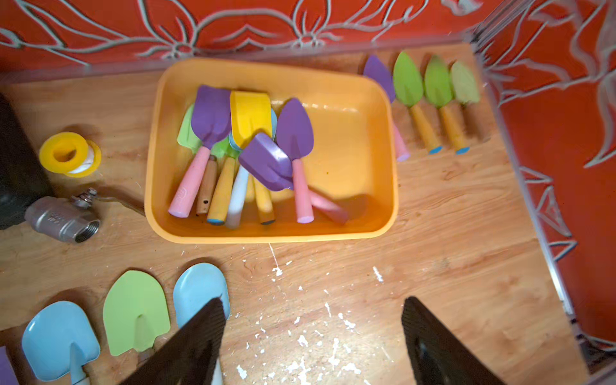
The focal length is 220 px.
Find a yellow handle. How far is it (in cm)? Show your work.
Location: (426, 132)
Endpoints: (413, 105), (436, 152)
Span in pixels = √((436 − 413)² + (152 − 105)²) = 52 px
Actual span ≈ 10.7 cm
Distance = focal length × actual span / span in pixels = 220 × 10.7 / 52 = 45.3 cm
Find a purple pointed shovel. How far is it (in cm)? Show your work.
Location: (296, 139)
Endpoints: (295, 98), (295, 204)
Span in pixels = 204 − 98 = 106 px
Actual span ≈ 17.5 cm
Distance = focal length × actual span / span in pixels = 220 × 17.5 / 106 = 36.3 cm
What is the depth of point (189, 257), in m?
0.334
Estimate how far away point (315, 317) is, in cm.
35.2
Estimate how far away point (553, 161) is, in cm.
48.4
